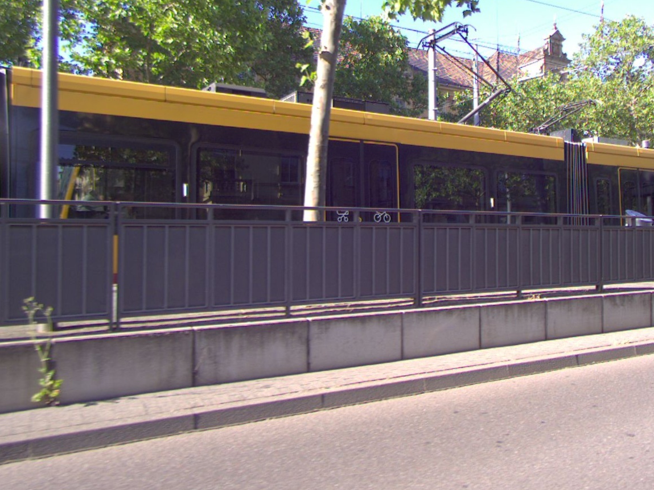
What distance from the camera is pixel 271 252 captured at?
4993 mm

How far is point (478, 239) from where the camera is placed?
607 centimetres

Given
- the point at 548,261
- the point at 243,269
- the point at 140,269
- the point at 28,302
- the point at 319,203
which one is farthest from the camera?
the point at 548,261

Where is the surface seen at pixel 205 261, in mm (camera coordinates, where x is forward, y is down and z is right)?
(4712, 126, -992)

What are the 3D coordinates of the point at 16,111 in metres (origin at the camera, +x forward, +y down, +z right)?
(7.38, -1.65, -3.95)

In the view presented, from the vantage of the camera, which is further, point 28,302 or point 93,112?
point 93,112

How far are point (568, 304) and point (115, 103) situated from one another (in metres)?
6.47

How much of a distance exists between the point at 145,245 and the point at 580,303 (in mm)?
5038

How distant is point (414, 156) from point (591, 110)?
125 ft

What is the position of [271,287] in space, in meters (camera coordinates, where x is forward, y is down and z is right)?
(5.02, 0.36, -0.48)

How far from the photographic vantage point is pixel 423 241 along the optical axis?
574 centimetres

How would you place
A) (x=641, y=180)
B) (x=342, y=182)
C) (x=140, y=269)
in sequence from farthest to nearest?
(x=641, y=180)
(x=342, y=182)
(x=140, y=269)

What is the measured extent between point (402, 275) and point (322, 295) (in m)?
0.91

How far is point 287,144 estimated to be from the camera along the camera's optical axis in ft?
29.2

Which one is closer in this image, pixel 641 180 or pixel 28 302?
pixel 28 302

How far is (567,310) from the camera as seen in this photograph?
654 cm

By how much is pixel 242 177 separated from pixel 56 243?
7.03m

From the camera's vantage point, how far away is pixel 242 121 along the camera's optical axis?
8.64 meters

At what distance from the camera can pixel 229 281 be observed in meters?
4.84

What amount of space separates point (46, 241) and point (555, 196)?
413 inches

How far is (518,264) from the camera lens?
6320 millimetres

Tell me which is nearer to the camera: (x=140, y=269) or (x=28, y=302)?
(x=28, y=302)

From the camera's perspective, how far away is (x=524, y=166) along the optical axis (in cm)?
1148
